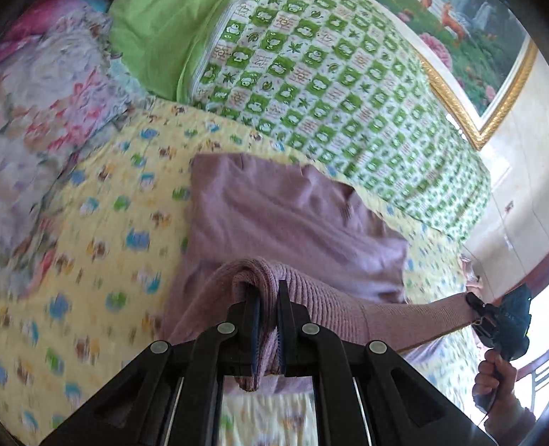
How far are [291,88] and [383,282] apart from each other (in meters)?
0.441

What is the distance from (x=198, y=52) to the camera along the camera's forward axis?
0.316 metres

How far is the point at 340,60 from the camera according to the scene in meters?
0.324

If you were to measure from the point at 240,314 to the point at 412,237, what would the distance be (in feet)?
2.145

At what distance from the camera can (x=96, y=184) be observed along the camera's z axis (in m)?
0.260

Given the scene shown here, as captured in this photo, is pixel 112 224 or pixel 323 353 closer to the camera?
pixel 323 353

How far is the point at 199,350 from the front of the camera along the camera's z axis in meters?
0.062

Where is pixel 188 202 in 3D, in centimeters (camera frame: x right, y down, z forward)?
(-13.5, -3.4, 32.4)

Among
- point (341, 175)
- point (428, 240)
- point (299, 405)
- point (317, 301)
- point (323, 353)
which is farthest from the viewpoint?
point (428, 240)

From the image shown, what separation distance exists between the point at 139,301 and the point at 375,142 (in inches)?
21.79

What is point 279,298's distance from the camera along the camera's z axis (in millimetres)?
102

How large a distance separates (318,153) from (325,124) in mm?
79

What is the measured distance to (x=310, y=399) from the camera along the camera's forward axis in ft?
0.777

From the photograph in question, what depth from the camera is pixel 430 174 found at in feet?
1.672

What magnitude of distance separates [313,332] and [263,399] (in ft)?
0.761

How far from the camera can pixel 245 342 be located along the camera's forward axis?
2.80 inches

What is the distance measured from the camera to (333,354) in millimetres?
62

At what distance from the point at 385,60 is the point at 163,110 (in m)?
0.478

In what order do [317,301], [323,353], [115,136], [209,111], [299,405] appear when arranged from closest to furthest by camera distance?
1. [323,353]
2. [317,301]
3. [299,405]
4. [115,136]
5. [209,111]

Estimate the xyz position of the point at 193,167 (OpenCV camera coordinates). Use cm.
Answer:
(-13.8, -9.6, 34.6)

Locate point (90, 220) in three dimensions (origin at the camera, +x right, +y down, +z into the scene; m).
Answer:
(-0.266, -0.006, 0.234)

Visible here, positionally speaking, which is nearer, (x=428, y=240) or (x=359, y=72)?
(x=359, y=72)

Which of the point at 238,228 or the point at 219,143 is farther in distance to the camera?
the point at 219,143
